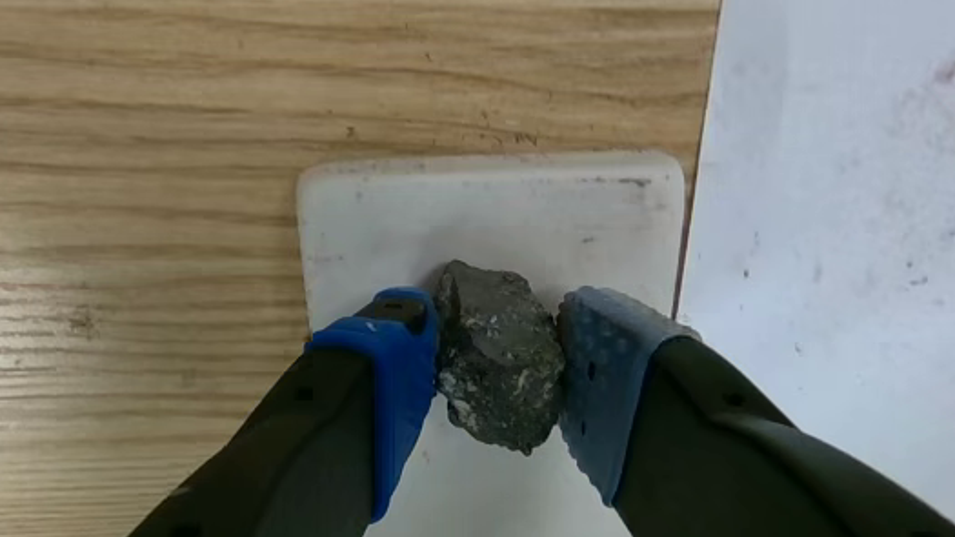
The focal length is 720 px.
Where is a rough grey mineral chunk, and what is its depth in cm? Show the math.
Position in the image: (497, 352)
Opposite edges: (438, 359), (564, 356)
Apparent span = √((564 - 438)² + (359 - 356)²) = 126 px
Real span ≈ 2.3 cm
Depth = focal length × real span / apparent span = 720 × 2.3 / 126 = 13.1 cm
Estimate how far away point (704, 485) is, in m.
0.099
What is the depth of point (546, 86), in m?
0.119
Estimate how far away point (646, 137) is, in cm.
12.3
